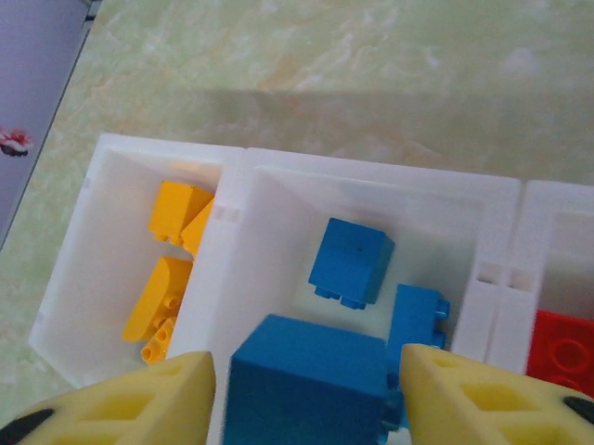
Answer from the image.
**Camera distance of the blue brick at pixel (298, 404)?
(A) 9 cm
(B) 16 cm**
A

**Given the point at (72, 96) and the point at (326, 75), return the one closer to the camera.
(A) the point at (326, 75)
(B) the point at (72, 96)**
A

**Tell me the distance from the viewpoint to the point at (494, 343).
(A) 7 cm
(B) 12 cm
(C) 19 cm
(D) 31 cm**
B

